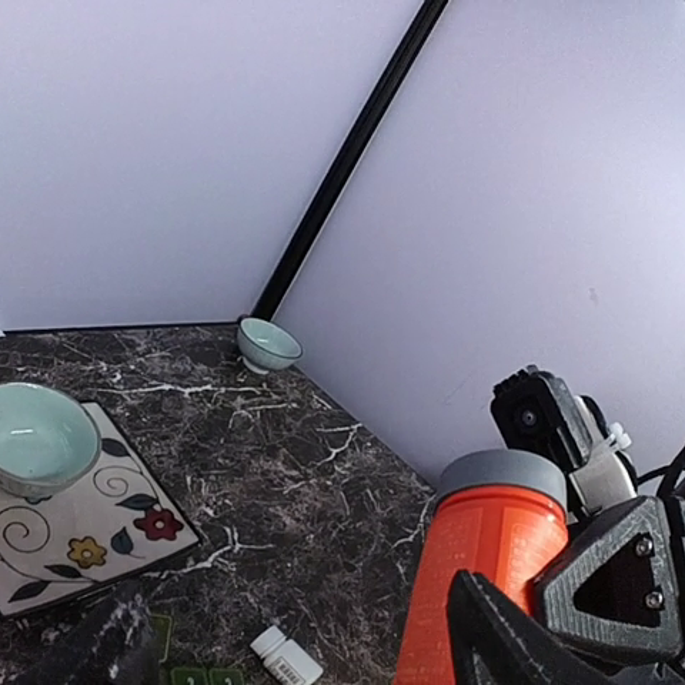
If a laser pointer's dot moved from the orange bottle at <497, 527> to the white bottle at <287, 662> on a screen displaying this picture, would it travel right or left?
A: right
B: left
B

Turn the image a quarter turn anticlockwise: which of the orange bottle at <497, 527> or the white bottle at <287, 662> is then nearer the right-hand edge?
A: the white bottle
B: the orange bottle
A

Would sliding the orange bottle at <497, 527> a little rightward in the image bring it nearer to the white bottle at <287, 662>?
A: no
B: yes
A

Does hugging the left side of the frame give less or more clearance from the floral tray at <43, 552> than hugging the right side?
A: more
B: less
B

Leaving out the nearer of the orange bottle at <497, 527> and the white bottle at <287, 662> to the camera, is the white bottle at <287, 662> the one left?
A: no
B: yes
B

